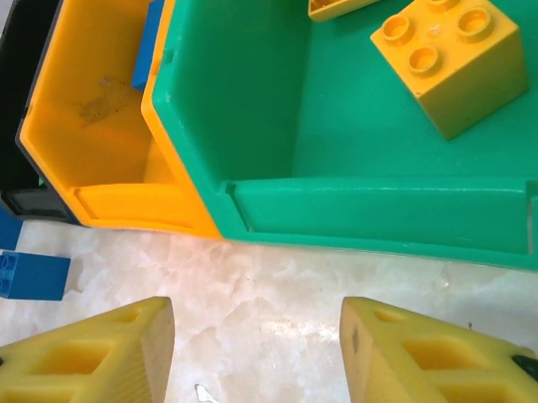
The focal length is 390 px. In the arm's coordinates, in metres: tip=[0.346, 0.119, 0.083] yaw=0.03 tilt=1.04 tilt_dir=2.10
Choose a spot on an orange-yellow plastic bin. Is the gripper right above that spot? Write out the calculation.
Orange-yellow plastic bin: at (106, 115)
Going straight down, the gripper lands at: (381, 323)
Error right in the image ≈ -0.141 m
Error up in the image ≈ 0.123 m
Image right, in the arm's axes = (cos(yaw), sin(yaw)) = (cos(0.03), sin(0.03)) = (1.000, 0.030)
Image up, in the arm's axes = (-sin(yaw), cos(yaw)) = (-0.030, 1.000)
Move = error right × image right + error up × image up = -0.141 × (1.000, 0.030) + 0.123 × (-0.030, 1.000) = (-0.145, 0.119) m
Goal = tip + move = (0.346, 0.119) + (-0.145, 0.119) = (0.201, 0.238) m
Distance to move = √((-0.145)² + 0.119²) = 0.188 m
Lined up (within 0.02 m)? 0.188 ≥ 0.02, so no
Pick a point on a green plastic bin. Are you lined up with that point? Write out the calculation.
Green plastic bin: at (255, 75)
Going straight down, the gripper lands at: (381, 323)
Error right in the image ≈ -0.021 m
Error up in the image ≈ 0.096 m
Image right, in the arm's axes = (cos(yaw), sin(yaw)) = (cos(0.03), sin(0.03)) = (1.000, 0.030)
Image up, in the arm's axes = (-sin(yaw), cos(yaw)) = (-0.030, 1.000)
Move = error right × image right + error up × image up = -0.021 × (1.000, 0.030) + 0.096 × (-0.030, 1.000) = (-0.024, 0.095) m
Goal = tip + move = (0.346, 0.119) + (-0.024, 0.095) = (0.322, 0.214) m
Distance to move = √((-0.024)² + 0.095²) = 0.098 m
Lined up (within 0.02 m)? 0.098 ≥ 0.02, so no
